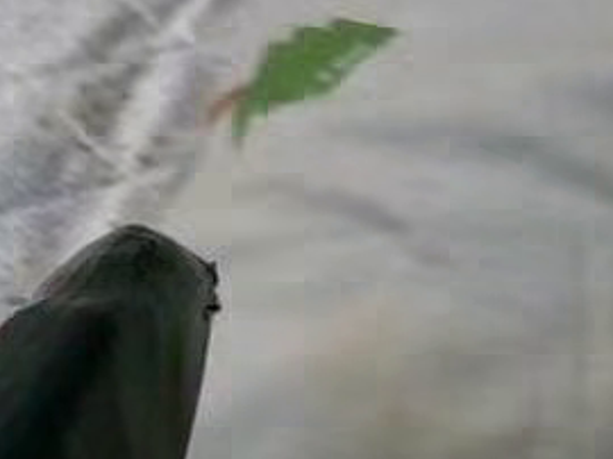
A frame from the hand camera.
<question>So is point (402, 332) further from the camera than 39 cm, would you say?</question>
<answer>no</answer>
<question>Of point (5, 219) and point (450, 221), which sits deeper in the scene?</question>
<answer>Between point (5, 219) and point (450, 221), the greater distance from the camera belongs to point (5, 219).</answer>
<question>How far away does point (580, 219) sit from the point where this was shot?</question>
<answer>The scene depth at point (580, 219) is 15.9 cm.</answer>
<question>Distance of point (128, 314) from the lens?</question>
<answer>Point (128, 314) lies at roughly 7.9 cm from the camera.</answer>
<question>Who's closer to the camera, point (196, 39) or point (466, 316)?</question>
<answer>Of point (196, 39) and point (466, 316), the one in front from the camera's view is point (466, 316).</answer>
